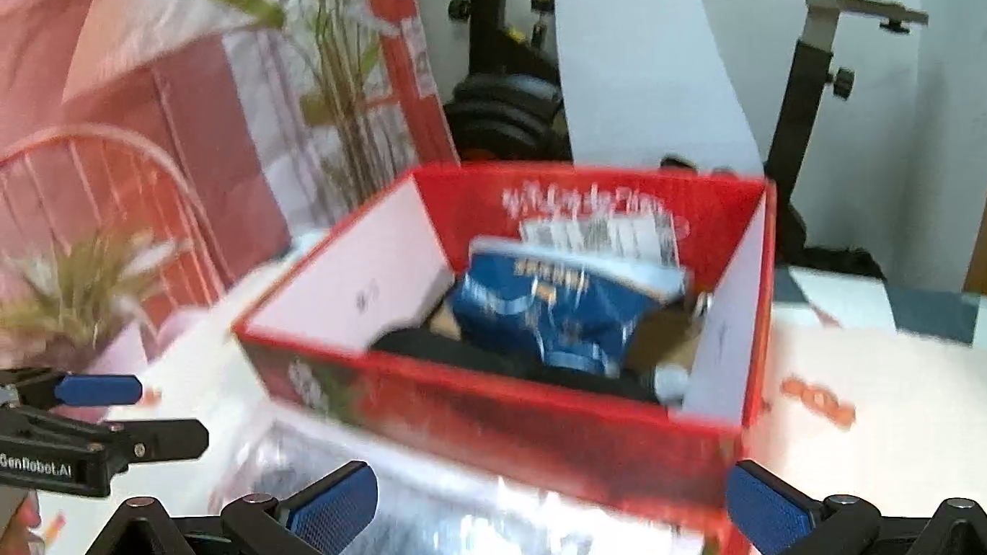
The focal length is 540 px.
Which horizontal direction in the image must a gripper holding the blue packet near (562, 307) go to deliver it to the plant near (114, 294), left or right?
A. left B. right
A
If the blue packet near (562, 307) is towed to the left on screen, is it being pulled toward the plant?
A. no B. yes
B
